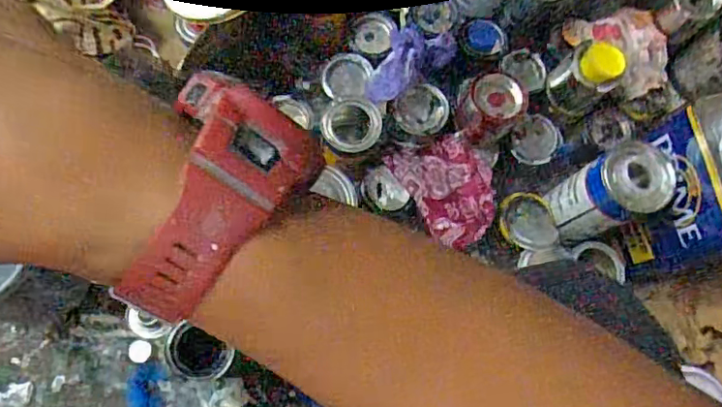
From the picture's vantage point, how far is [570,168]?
743 millimetres

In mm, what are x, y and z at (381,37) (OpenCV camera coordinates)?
(29, -230, 760)

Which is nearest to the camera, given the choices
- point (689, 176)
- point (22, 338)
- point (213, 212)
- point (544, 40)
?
point (213, 212)

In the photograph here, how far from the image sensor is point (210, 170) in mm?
155

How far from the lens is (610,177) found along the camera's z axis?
60.3cm

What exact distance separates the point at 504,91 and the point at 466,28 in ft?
0.454

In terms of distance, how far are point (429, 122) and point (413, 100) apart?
3.6 centimetres

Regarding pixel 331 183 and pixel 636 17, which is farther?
pixel 636 17

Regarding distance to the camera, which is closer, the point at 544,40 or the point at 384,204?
the point at 384,204

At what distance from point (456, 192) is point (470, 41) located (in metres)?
0.230

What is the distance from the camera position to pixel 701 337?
27.62 inches

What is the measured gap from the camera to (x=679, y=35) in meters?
0.803

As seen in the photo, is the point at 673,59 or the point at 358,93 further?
the point at 673,59

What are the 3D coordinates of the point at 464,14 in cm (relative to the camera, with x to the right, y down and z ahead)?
(14.4, -26.4, 76.4)

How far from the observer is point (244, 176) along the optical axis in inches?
6.27

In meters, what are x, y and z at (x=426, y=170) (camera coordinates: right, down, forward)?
(0.084, -0.043, 0.706)

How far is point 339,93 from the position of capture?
738mm

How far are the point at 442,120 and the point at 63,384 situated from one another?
577 mm

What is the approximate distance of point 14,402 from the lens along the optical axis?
2.183ft

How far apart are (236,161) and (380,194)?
54.4 cm

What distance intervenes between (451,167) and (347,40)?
0.757 feet

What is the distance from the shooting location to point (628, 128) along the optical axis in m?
0.764

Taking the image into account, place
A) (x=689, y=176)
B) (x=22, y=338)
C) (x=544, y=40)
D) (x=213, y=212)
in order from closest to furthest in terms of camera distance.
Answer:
(x=213, y=212) → (x=689, y=176) → (x=22, y=338) → (x=544, y=40)
